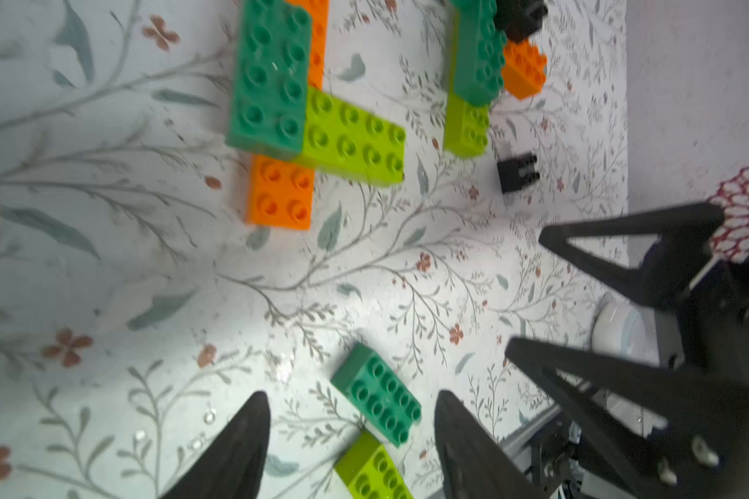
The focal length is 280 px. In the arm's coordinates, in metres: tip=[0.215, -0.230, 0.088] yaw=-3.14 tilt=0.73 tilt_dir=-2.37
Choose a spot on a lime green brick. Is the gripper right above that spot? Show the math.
Lime green brick: pixel (365, 468)
Where the gripper would land: (280, 339)
Offset right in the image ≈ 0.049 m
Offset up in the image ≈ -0.080 m
Image right, in the arm's axes = (cos(yaw), sin(yaw)) = (cos(-3.14), sin(-3.14)) = (-1.000, -0.002)
Image up, in the arm's axes = (-sin(yaw), cos(yaw)) = (0.002, -1.000)
Move = offset right · image right + offset up · image up = 0.049 · (-1.000, -0.002) + (-0.080) · (0.002, -1.000) = (-0.049, 0.080) m
New position = tip + move = (0.215, -0.230) + (-0.049, 0.080) = (0.166, -0.150) m
Distance to move = √((-0.049)² + 0.080²) = 0.094 m
Lined up (within 0.02 m)? 0.094 ≥ 0.02, so no
